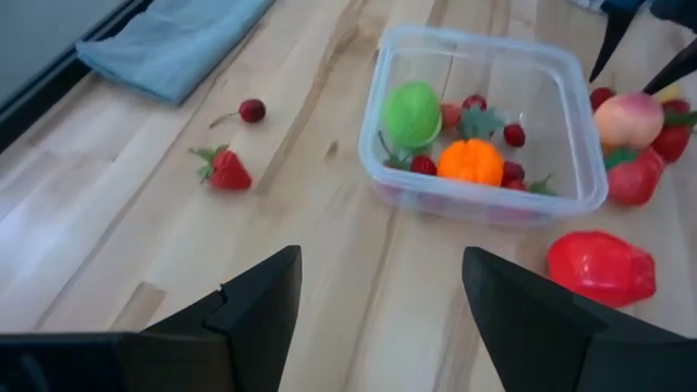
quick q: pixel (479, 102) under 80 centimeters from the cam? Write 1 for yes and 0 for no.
1
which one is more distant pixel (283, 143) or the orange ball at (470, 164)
Pixel (283, 143).
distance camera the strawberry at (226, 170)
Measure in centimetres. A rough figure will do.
28 centimeters.
